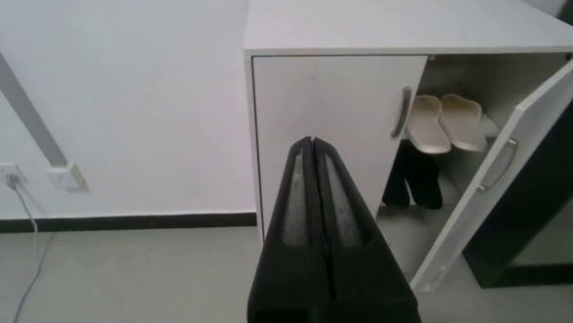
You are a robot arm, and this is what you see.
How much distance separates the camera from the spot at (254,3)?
About 56 cm from the camera.

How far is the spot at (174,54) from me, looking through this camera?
Roughly 72 cm.

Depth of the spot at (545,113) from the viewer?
Looks like 52 cm.

